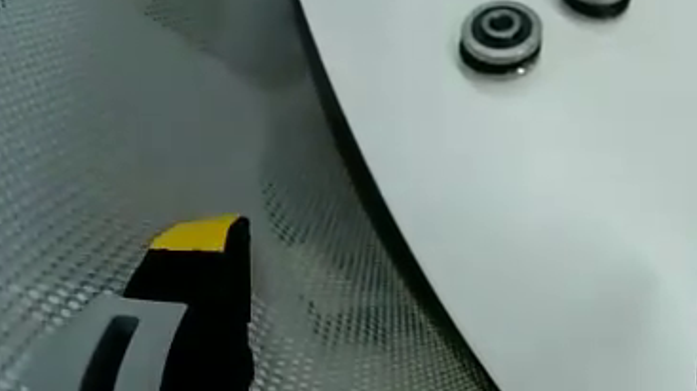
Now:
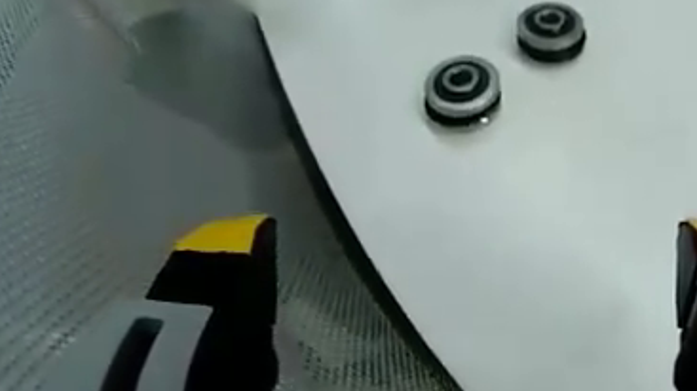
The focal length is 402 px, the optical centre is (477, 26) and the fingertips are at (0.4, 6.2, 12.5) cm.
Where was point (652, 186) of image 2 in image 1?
[686, 161]
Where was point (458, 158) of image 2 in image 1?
[491, 109]
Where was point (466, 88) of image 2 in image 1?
[506, 34]
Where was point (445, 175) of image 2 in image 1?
[475, 126]
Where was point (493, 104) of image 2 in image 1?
[532, 55]
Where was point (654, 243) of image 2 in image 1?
[679, 221]
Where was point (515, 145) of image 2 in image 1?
[551, 101]
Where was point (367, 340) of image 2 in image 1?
[374, 294]
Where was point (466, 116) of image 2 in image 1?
[503, 64]
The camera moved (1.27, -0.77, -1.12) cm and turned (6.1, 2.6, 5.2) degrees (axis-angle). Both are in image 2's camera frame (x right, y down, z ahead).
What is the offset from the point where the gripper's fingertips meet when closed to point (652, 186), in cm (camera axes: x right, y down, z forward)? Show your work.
Same point in image 1: (686, 161)
Lens distortion: too large to triangulate
Depth: about 17.6 cm
Right of the camera: about 8.7 cm
Down from the camera: about 8.0 cm
Offset = (right, down, depth) - fingertips = (8.7, 8.0, 17.6) - (0.4, 6.2, 12.5) = (8.3, 1.8, 5.1) cm
Between the fingers? no
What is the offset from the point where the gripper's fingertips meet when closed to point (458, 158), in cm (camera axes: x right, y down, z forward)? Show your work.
Same point in image 1: (491, 109)
Lens distortion: small
Without the rotation = (491, 109) rotated by (-6.1, -2.6, -5.2) degrees = (483, 154)
Parallax in x = 483 - 458 = 25 px
Pixels from centre = 483 - 477 = 6 px
Depth = (focal length * move right - pixels from centre * move ahead) / parallax = (402 * 1.27 - 6 * (-1.12)) / 25 = (510.54 - (-6.72)) / 25 = 517.26 / 25 = 20.7 cm
Right of the camera: about -1.0 cm
Down from the camera: about 7.0 cm
Offset = (right, down, depth) - fingertips = (-1.0, 7.0, 20.7) - (0.4, 6.2, 12.5) = (-1.4, 0.8, 8.2) cm
Between the fingers? no
